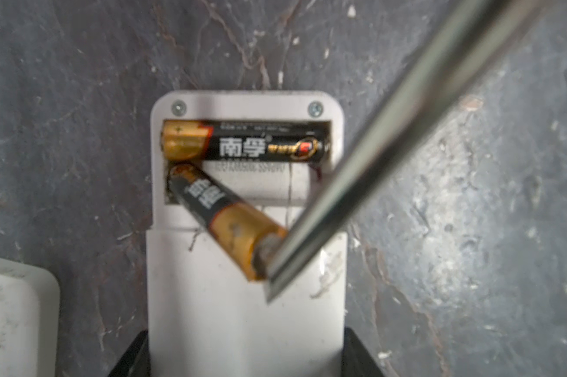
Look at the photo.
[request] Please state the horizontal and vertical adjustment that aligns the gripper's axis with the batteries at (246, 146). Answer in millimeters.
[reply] It's 1 mm to the right and 62 mm up in the gripper's frame.
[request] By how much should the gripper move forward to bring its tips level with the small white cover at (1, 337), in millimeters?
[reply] Close to 9 mm.
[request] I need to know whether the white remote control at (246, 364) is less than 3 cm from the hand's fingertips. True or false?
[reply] true
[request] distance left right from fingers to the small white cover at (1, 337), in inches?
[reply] 3.4 in to the left or so.
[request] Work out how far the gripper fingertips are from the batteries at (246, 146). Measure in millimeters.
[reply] I estimate 63 mm.
